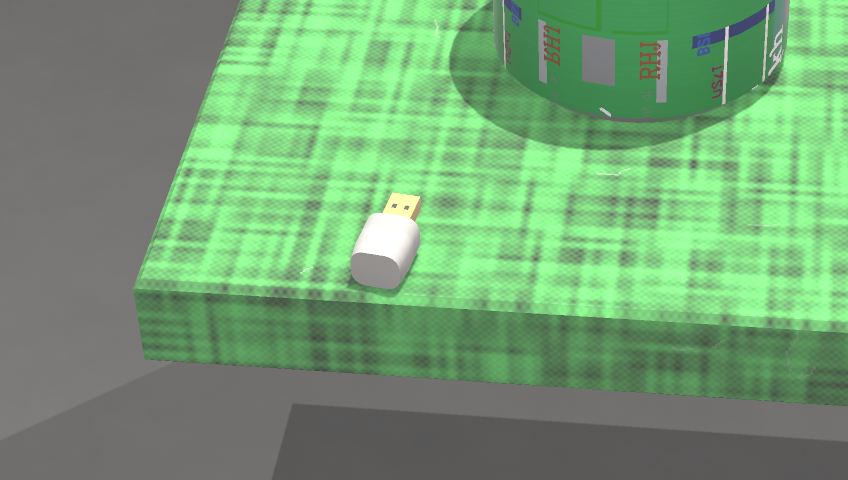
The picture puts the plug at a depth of 24.4 inches.
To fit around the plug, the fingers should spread 0.6 inches.
